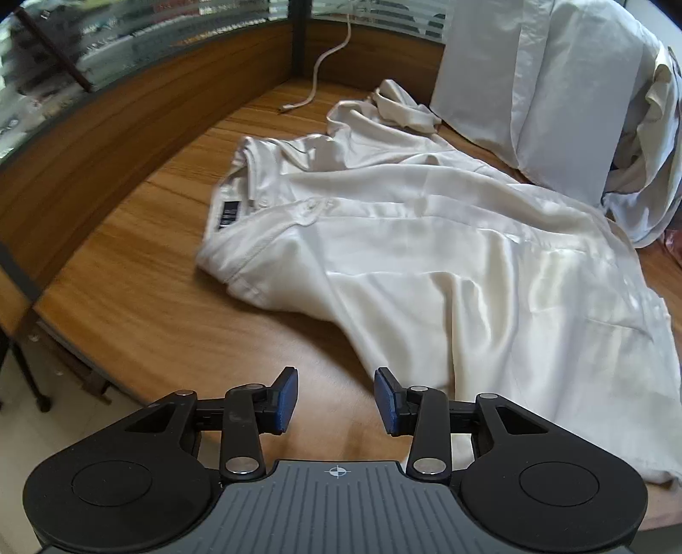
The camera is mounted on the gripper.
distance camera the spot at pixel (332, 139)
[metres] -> 0.319 metres.
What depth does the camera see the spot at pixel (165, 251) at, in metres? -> 0.257 metres.
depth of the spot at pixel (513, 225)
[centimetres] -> 32.1 centimetres.
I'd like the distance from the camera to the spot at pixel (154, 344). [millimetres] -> 210 millimetres.
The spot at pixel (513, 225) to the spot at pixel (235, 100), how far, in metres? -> 0.429 metres.
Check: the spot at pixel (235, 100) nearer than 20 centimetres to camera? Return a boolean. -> False
